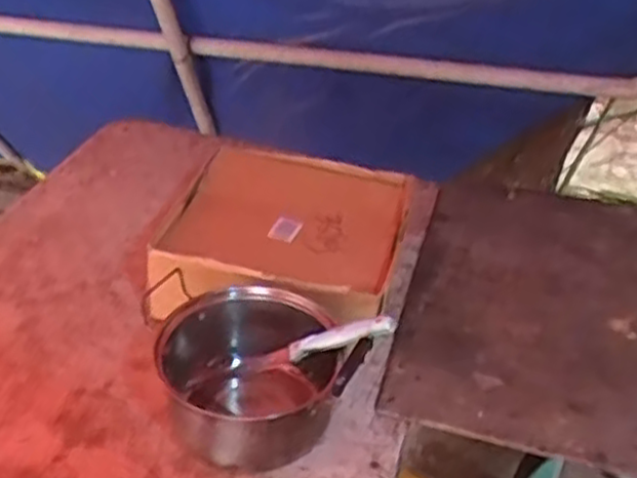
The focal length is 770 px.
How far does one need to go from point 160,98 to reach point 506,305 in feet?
3.38

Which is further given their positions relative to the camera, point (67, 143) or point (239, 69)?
point (67, 143)

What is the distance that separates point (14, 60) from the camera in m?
1.67

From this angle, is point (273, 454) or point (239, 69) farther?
point (239, 69)

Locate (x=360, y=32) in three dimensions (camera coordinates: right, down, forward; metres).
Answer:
(0.076, -0.376, 1.401)

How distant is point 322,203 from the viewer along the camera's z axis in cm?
92.1

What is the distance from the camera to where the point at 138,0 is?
1343mm

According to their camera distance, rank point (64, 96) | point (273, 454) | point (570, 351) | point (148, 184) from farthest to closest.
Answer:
point (64, 96), point (148, 184), point (570, 351), point (273, 454)

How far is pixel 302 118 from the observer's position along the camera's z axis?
178.4 centimetres

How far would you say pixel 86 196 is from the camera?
1048 mm

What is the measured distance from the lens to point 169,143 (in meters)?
1.15

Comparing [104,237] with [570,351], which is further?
[104,237]

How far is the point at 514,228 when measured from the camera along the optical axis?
1031mm

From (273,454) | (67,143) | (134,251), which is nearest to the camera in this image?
(273,454)

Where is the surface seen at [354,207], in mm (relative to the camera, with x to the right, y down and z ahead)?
(42, -37, 910)

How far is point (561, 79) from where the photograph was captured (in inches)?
51.83

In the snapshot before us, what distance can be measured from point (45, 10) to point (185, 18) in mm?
273

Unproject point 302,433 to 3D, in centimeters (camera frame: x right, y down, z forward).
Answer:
(-1.5, 17.2, 68.0)

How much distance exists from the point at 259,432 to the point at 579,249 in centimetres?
52.9

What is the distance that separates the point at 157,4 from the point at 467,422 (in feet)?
3.06

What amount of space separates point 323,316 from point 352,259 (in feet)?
0.53

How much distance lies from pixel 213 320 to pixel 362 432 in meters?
0.18

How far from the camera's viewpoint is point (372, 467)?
710 mm
